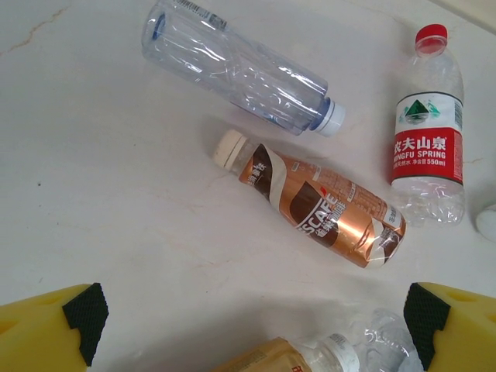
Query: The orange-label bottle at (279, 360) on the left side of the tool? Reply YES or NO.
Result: NO
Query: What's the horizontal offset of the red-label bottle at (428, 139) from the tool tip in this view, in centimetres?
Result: 16.9 centimetres right
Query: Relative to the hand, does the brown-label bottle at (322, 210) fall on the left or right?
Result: right
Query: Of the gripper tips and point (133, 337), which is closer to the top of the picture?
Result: the gripper tips
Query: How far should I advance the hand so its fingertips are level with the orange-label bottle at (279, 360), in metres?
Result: 0.063 metres
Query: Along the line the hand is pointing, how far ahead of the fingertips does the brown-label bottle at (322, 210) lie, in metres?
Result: 0.132 metres
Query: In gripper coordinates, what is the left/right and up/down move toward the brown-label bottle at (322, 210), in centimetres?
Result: 5.3 centimetres right / 4.6 centimetres down
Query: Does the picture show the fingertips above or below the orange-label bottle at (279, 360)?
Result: above
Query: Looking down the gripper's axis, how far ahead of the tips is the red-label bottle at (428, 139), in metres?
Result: 0.212 metres
